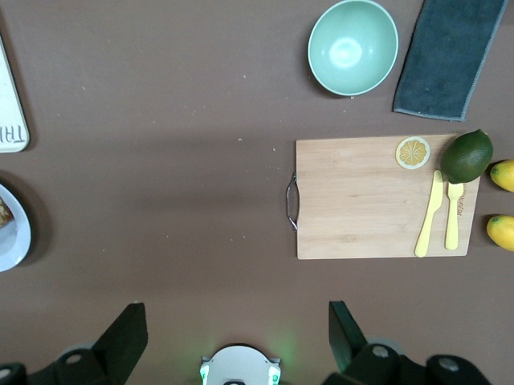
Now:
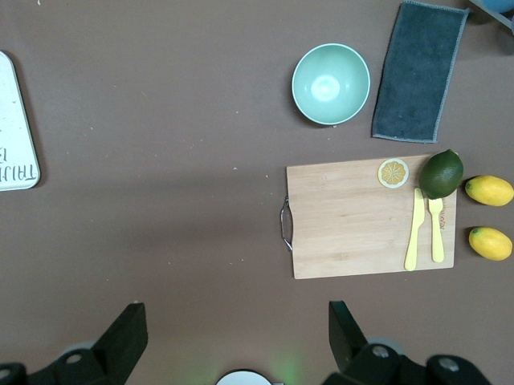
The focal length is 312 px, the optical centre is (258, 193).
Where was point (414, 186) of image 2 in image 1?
[434, 168]
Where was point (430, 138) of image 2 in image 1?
[458, 115]
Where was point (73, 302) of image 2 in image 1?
[69, 271]
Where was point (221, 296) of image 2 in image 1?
[220, 272]
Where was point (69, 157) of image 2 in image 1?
[60, 119]
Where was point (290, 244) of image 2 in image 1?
[295, 223]
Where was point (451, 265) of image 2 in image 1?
[464, 254]
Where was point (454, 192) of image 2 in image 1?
[479, 177]
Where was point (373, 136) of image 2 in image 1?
[394, 111]
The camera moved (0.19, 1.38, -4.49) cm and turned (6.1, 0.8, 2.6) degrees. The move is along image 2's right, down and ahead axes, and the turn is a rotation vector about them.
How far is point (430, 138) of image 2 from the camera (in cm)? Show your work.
Match in image 1: (458, 115)
Lens distortion: small
Corrected for the turn = (458, 115) rotated by (-6.1, -0.8, -2.6) degrees = (445, 141)
Shift in x = 445 - 430 = 15 px
Pixels from centre = 445 - 258 = 187 px
Depth = (focal length * move right - pixels from centre * move ahead) / shift = (312 * 0.19 - 187 * (-4.49)) / 15 = (59.28 - (-839.63)) / 15 = 898.91 / 15 = 59.9 cm
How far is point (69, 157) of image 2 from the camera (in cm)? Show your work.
Match in image 1: (60, 119)
Lens distortion: small
Corrected for the turn = (60, 119) rotated by (-6.1, -0.8, -2.6) degrees = (55, 162)
Shift in x = 55 - 69 = -14 px
Pixels from centre = 55 - 258 = -203 px
Depth = (focal length * move right - pixels from centre * move ahead) / shift = (312 * 0.19 - (-203) * (-4.49)) / (-14) = (59.28 - 911.47) / (-14) = -852.19 / (-14) = 60.9 cm
